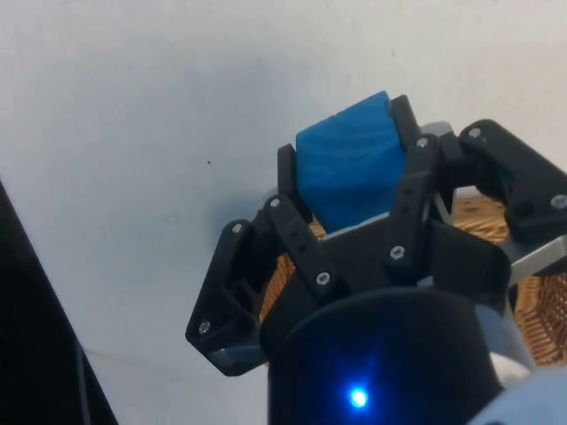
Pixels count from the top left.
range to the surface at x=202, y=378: 0.631 m
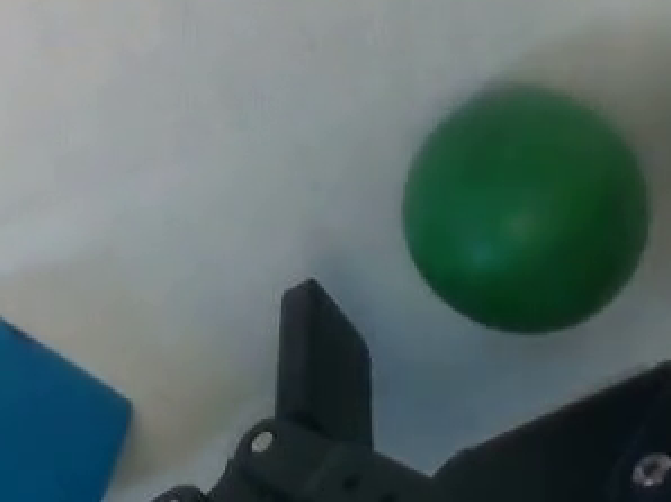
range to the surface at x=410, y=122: 0.262 m
